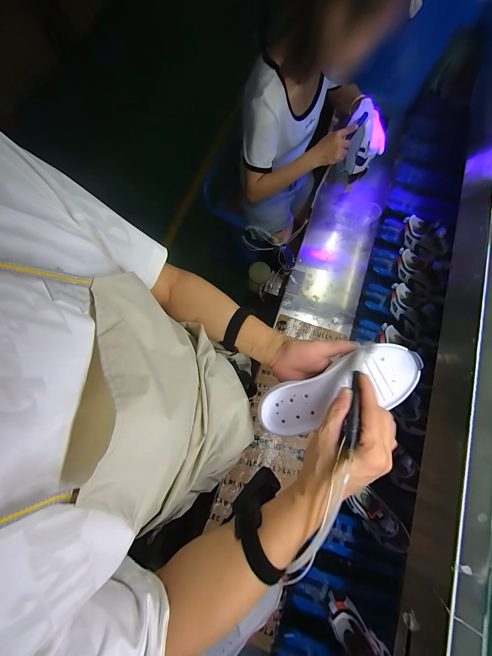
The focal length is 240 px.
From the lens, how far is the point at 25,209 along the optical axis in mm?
183

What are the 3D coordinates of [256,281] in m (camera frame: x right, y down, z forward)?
(0.034, -0.152, 0.778)

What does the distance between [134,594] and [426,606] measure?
64.6cm

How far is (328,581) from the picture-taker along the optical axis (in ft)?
1.925

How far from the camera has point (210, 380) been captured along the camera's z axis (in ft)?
1.113

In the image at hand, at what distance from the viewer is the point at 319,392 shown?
1.152ft

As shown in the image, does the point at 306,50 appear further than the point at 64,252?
Yes

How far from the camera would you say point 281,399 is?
0.364 m

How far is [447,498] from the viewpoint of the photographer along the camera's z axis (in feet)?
1.816

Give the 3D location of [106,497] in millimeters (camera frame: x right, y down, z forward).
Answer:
(-104, 126, 179)

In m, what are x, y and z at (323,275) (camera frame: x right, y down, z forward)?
(0.253, -0.172, 0.783)

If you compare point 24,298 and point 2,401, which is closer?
point 2,401

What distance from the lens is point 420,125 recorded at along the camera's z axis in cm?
93.7

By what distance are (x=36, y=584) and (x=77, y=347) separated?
0.153m

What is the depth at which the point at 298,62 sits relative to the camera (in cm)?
58.1

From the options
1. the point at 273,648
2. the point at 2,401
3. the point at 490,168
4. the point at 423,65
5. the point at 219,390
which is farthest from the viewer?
the point at 423,65

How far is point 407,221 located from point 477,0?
0.544 m

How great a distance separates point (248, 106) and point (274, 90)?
0.072 metres

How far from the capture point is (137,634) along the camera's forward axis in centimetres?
21.1

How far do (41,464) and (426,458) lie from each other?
2.639 ft

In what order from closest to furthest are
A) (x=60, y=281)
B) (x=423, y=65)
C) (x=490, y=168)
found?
1. (x=60, y=281)
2. (x=490, y=168)
3. (x=423, y=65)

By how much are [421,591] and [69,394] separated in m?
0.808
